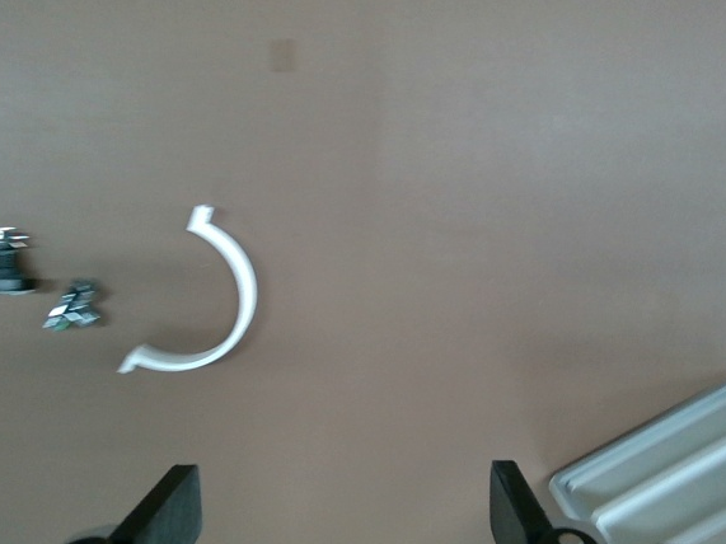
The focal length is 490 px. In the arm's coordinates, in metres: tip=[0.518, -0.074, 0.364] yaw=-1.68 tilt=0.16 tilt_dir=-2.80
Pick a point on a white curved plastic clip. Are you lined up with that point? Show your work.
White curved plastic clip: at (148, 357)
Where the gripper would land: (344, 266)
Offset right in the picture ~ -0.214 m
Offset up in the picture ~ -0.090 m
Picture right, in the arm's axes = (cos(yaw), sin(yaw)) = (cos(-1.68), sin(-1.68)) = (-0.109, -0.994)
Picture up, in the arm's axes = (-sin(yaw), cos(yaw)) = (0.994, -0.109)
Move = offset right * picture right + offset up * picture up = -0.214 * (-0.109, -0.994) + (-0.090) * (0.994, -0.109) = (-0.066, 0.223) m
Goal = tip + move = (0.518, -0.074) + (-0.066, 0.223) = (0.452, 0.149) m
Length of the move = sqrt((-0.066)**2 + 0.223**2) = 0.233 m
Lined up (within 0.02 m)? 0.233 >= 0.02, so no
